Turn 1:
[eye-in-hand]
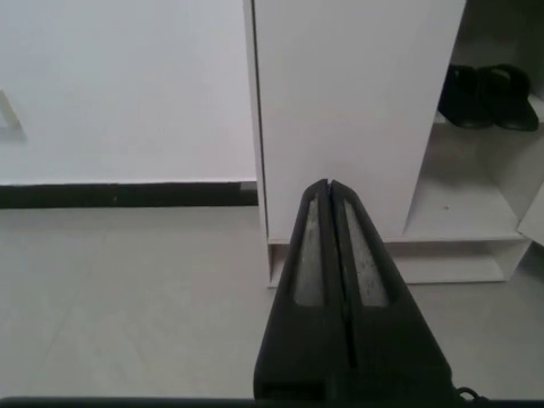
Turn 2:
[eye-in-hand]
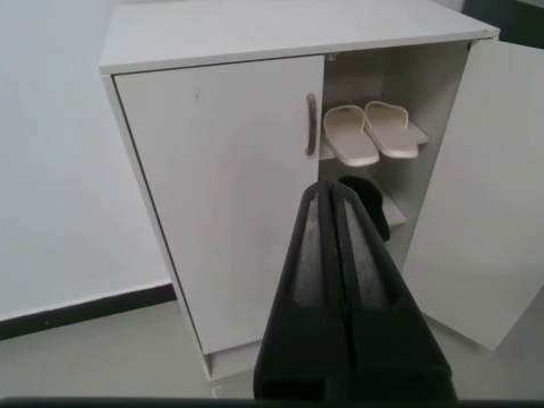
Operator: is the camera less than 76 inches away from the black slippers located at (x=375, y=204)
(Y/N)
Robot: Y
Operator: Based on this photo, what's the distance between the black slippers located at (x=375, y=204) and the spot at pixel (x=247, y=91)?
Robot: About 20.4 inches apart.
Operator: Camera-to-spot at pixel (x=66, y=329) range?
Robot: Depth: 44.8 inches.
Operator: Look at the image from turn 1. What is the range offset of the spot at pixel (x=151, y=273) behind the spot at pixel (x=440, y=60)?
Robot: Around 15.4 inches, I think.
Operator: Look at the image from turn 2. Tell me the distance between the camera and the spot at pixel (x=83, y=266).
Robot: Around 41.0 inches.
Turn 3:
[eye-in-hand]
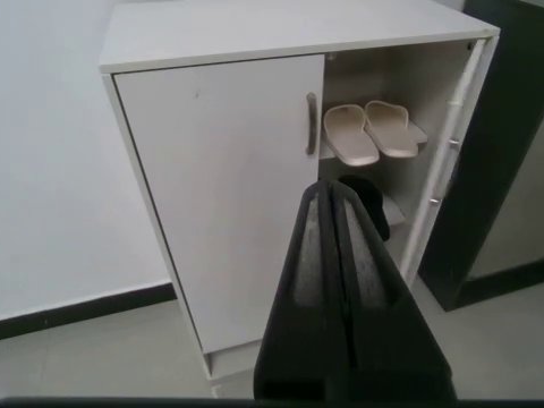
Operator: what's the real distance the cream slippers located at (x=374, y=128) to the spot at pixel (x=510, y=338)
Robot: Roughly 34.3 inches in a straight line.
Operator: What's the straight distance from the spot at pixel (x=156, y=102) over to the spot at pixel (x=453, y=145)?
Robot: Roughly 20.6 inches.
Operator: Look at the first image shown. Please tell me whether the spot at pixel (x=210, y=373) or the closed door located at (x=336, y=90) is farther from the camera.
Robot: The spot at pixel (x=210, y=373) is farther.
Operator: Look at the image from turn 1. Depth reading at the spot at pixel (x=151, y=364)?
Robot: That's 29.5 inches.
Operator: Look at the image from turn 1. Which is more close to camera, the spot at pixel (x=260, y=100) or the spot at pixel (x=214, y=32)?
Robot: the spot at pixel (x=260, y=100)
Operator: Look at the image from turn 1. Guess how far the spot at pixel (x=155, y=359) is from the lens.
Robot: It's about 29.7 inches away.
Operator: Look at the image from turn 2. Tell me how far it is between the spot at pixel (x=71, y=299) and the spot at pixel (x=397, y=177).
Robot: ~38.4 inches
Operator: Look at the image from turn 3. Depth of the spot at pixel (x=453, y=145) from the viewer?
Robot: The depth is 26.6 inches.
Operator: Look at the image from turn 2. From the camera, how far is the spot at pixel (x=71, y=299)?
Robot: Somewhere near 43.6 inches.
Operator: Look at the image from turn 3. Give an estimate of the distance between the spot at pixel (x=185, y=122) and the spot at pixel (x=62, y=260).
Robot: Around 27.7 inches.
